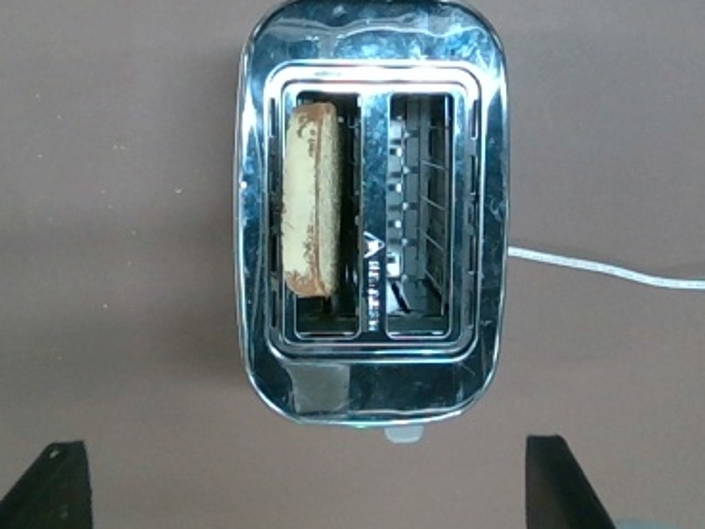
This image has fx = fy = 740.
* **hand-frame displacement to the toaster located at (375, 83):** Right: 0.02 m, up: 0.09 m, forward: 0.25 m.
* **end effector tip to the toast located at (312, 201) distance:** 0.24 m.
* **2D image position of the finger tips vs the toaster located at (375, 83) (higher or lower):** Lower.
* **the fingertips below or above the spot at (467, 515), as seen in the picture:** Above.
